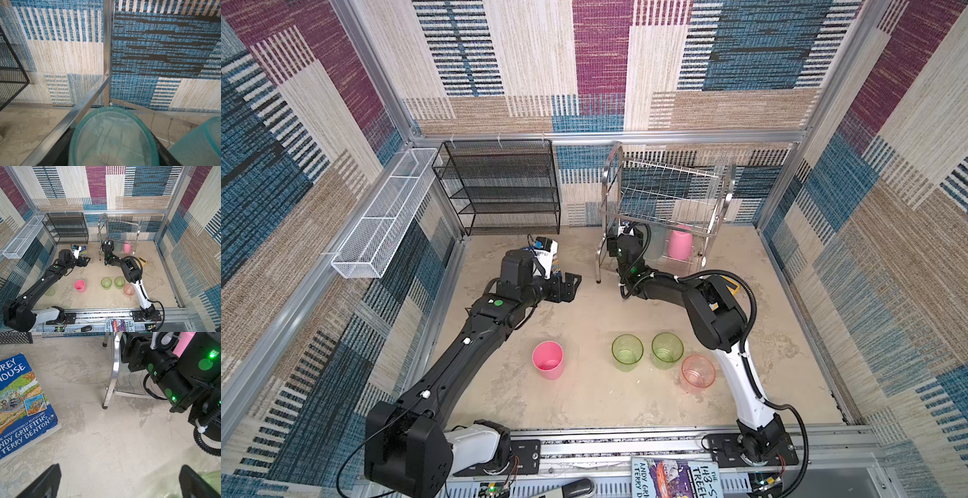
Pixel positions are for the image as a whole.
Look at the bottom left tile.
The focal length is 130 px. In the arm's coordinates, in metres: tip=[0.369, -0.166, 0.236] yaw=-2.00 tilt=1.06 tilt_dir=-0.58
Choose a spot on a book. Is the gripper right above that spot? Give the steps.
Book: at (8, 409)
Spot straight below the gripper: (89, 483)
Gap right in the image ≈ -0.178 m
Gap up in the image ≈ 0.118 m
Image right, in the arm's axes = (cos(yaw), sin(yaw)) = (cos(-2.00), sin(-2.00)) = (-0.416, -0.909)
Image up, in the arm's axes = (-sin(yaw), cos(yaw)) = (0.909, -0.416)
Move = gap right * image right + gap up * image up = -0.178 * (-0.416, -0.909) + 0.118 * (0.909, -0.416) = (0.181, 0.113) m
Goal = tip + move = (0.369, -0.166) + (0.181, 0.113) = (0.550, -0.053) m
Distance to move = sqrt(0.181^2 + 0.113^2) = 0.213 m
Lined up (within 0.02 m)? 0.213 >= 0.02, so no
